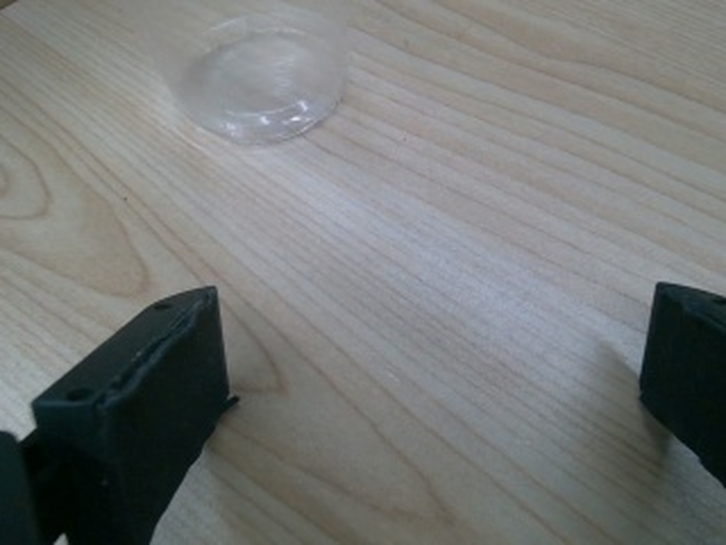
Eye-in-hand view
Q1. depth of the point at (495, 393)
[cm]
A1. Close to 9.8cm.

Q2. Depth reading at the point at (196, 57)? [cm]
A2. Close to 14.9cm.

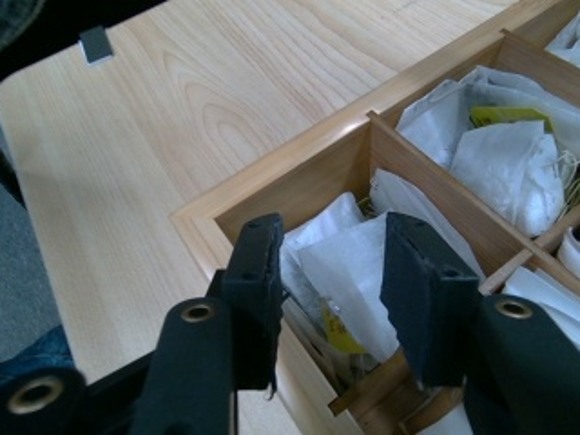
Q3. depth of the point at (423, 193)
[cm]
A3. Close to 13.5cm.

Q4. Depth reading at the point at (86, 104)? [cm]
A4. Close to 28.8cm.

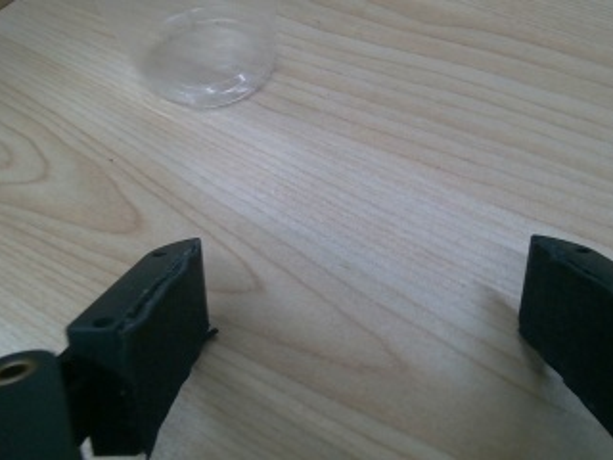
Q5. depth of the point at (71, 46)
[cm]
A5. Close to 15.9cm.

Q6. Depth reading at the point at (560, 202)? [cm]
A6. Close to 11.7cm.

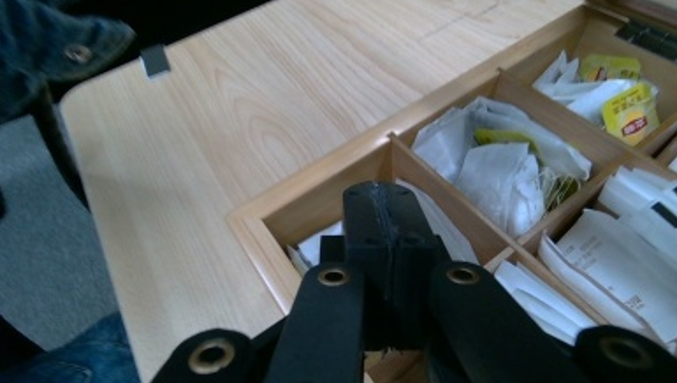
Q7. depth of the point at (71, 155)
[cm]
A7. Close to 27.0cm.

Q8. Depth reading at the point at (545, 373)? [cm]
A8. Close to 5.0cm.

